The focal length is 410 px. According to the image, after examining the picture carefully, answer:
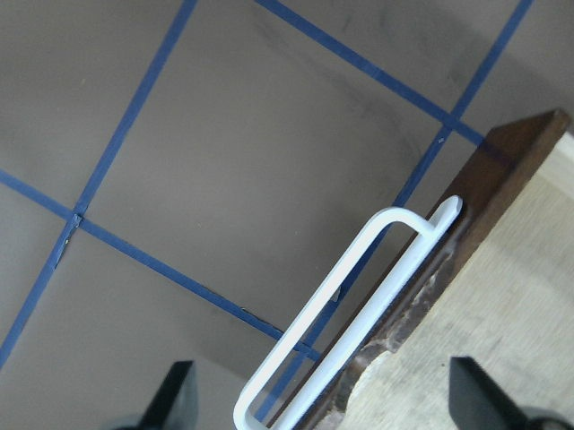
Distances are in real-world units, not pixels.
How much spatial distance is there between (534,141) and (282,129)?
20.6 centimetres

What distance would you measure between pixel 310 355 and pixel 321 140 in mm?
201

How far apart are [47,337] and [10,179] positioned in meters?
0.145

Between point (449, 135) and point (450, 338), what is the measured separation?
18.0cm

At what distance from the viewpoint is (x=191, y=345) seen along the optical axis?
1.257ft

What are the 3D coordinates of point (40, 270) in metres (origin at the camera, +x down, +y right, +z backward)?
(0.052, -0.223, -0.367)

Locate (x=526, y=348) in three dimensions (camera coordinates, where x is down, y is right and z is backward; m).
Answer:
(0.087, 0.149, -0.263)

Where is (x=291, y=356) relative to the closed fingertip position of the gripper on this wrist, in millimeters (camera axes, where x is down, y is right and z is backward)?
(77, -12, -232)

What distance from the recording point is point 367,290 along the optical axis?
1.258 ft

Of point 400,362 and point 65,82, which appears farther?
point 65,82

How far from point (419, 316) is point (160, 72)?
278 mm

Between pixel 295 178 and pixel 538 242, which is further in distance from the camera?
pixel 295 178

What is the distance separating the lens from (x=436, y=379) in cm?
26.9

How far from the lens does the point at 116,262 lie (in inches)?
14.47

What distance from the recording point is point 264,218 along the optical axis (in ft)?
1.204

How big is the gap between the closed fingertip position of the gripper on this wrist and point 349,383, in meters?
0.070

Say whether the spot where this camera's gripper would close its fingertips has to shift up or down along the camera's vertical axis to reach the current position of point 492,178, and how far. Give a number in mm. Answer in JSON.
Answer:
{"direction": "up", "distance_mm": 77}

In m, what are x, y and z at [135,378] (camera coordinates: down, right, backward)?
(0.155, -0.146, -0.386)

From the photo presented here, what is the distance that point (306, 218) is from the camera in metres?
0.369

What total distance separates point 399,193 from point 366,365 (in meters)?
0.189

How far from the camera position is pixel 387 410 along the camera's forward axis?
273mm

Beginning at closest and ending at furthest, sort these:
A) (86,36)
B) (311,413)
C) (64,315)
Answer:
(311,413) → (86,36) → (64,315)

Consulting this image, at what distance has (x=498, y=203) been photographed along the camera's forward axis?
192 millimetres

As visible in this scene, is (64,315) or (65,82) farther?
(64,315)

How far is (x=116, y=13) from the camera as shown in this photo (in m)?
0.335

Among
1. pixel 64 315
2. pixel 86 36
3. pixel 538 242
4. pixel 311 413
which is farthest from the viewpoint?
pixel 64 315

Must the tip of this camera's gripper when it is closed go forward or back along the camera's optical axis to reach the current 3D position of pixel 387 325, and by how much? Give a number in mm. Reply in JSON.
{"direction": "forward", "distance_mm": 47}
